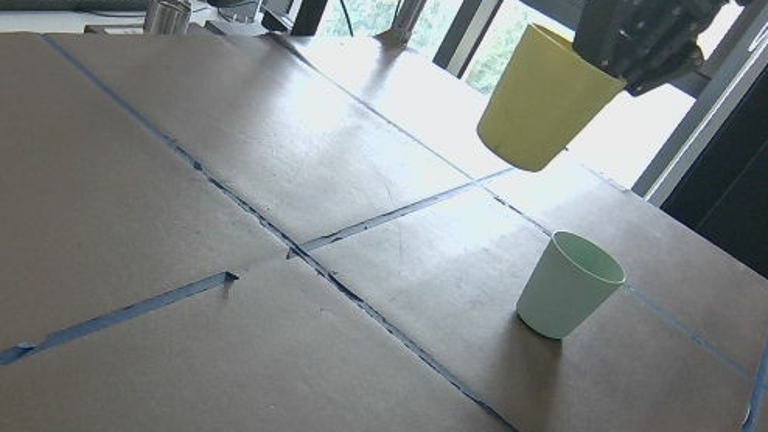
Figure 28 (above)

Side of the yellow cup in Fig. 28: right.
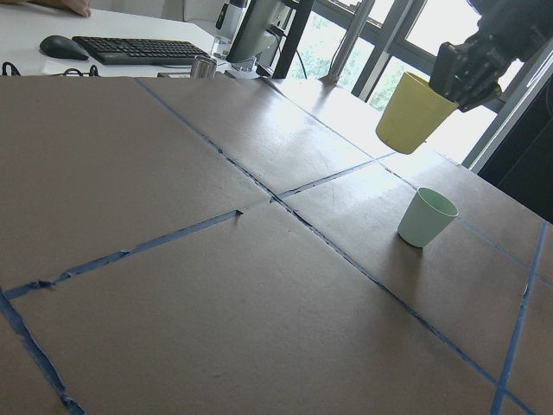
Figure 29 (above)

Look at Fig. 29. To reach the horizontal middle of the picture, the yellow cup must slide left.
